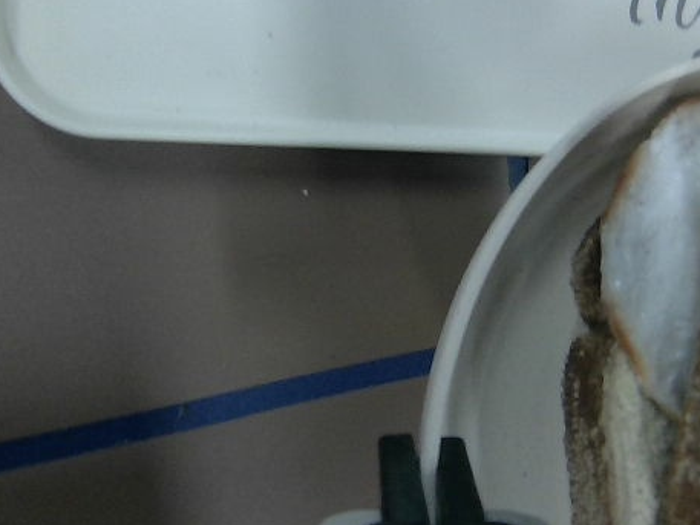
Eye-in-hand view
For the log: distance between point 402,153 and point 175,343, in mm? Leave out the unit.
107
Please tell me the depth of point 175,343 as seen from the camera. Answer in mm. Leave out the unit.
250
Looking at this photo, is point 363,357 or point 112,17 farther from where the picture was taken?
point 363,357
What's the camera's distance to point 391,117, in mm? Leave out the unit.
257
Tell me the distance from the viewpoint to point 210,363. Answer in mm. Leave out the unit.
254
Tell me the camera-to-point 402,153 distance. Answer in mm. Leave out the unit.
264
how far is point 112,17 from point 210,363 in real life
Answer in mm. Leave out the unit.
121
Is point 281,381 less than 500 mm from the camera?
Yes
